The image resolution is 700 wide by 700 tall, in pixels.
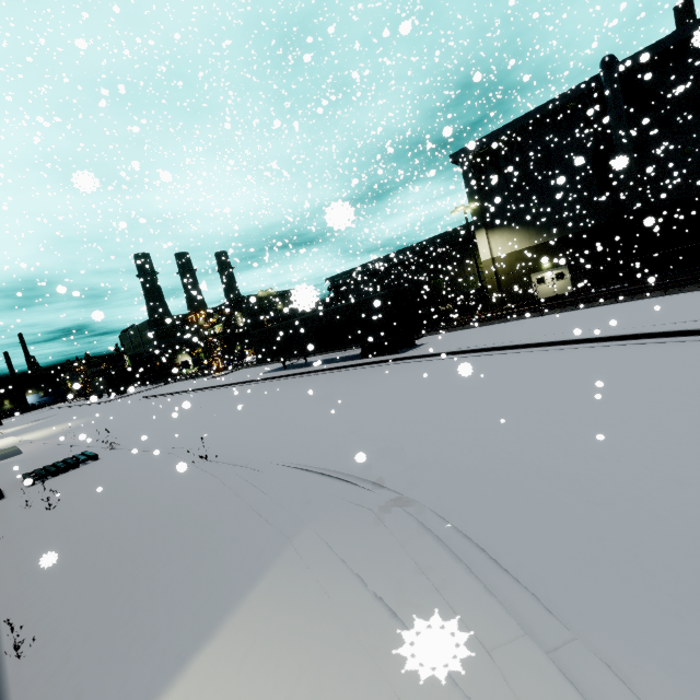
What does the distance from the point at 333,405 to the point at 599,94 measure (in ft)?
108

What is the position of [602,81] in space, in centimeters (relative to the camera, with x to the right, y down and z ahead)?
(1848, -1968, 2566)

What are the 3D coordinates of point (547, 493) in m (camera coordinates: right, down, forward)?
(2.57, 1.87, 4.55)

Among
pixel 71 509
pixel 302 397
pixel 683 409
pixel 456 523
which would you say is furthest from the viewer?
pixel 302 397

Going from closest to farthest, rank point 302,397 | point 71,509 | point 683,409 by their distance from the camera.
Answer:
point 683,409, point 71,509, point 302,397

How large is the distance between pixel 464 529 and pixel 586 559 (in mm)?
1268

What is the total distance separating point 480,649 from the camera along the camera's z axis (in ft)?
8.40

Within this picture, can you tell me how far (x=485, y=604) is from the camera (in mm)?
2883

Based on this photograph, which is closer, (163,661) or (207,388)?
(163,661)

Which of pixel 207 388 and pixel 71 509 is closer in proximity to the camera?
pixel 71 509

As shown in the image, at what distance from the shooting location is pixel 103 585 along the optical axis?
4.64 metres

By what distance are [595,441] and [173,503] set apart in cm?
758

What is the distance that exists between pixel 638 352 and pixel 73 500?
15.2 m

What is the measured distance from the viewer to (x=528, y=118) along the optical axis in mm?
29484

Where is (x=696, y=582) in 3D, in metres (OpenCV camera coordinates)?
(2.88, 1.94, 2.92)

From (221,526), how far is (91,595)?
167cm

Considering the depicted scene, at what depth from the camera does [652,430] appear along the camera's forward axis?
545 centimetres

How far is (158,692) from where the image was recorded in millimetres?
2881

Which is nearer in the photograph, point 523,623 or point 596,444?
point 523,623

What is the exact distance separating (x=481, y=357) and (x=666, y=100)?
2714 centimetres

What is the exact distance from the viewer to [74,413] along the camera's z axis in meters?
45.8

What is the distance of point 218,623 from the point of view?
3441 mm

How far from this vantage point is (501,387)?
959 centimetres
